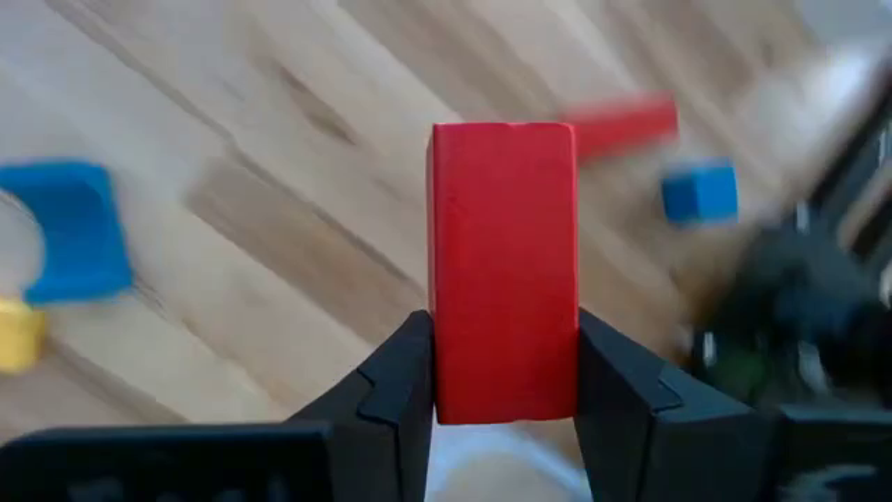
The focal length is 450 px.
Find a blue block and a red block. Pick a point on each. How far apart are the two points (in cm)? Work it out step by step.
Blue block: pixel (698, 188), depth ≈ 26.8 cm
Red block: pixel (499, 165), depth ≈ 8.9 cm
Difference in the image plane ≈ 13.9 cm
Depth difference = 26.8 - 8.9 = 17.9 cm
Straight-line distance = √(difference in the image plane² + depth difference²) = √(13.9² + 17.9²) = 22.7 cm
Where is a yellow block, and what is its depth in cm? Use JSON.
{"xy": [22, 321], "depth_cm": 20.6}
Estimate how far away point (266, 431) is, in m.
0.036
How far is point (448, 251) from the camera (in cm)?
8.8
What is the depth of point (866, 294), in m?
0.240
